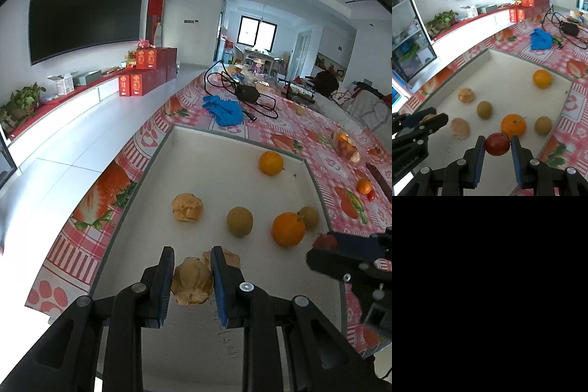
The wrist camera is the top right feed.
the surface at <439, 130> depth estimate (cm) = 20.0
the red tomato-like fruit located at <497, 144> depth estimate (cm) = 10.3
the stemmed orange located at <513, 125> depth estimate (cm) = 15.2
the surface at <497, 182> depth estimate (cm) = 13.6
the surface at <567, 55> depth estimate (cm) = 27.9
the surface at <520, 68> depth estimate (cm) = 25.4
